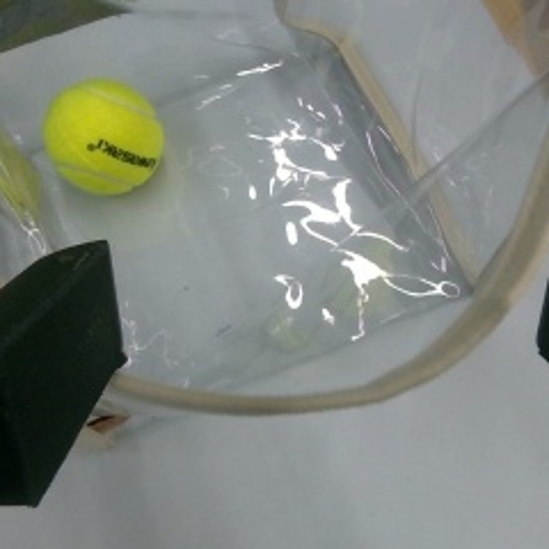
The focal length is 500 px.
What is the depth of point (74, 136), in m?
0.279
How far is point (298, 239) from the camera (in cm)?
32.0
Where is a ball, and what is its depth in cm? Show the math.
Position in the image: (104, 136)
Edge pixels: (44, 137), (163, 137)
Size in the image = 163 − 44 = 119 px
True size ≈ 6.7 cm
Depth = focal length × true size ÷ size in the image = 500 × 6.7 ÷ 119 = 28.2 cm
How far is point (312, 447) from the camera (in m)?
0.287
